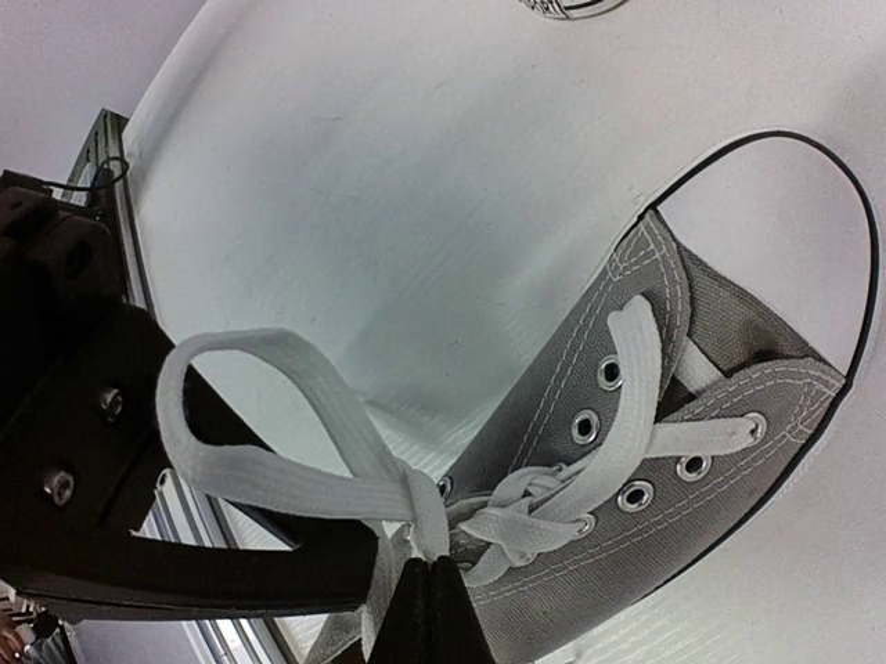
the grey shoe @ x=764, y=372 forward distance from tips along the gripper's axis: 18 millimeters
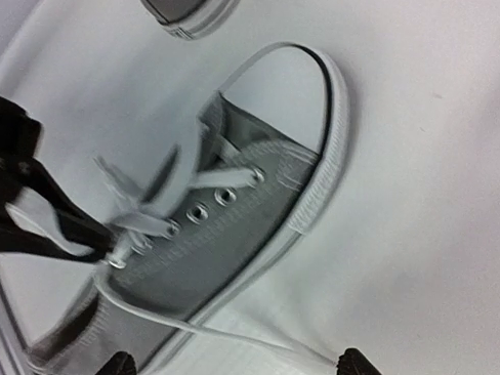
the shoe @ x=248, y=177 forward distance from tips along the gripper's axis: 94 millimeters
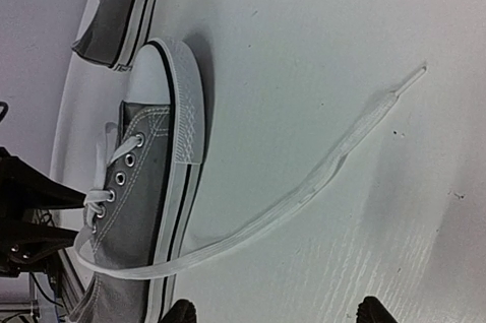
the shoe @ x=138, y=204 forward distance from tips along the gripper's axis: 126 millimeters
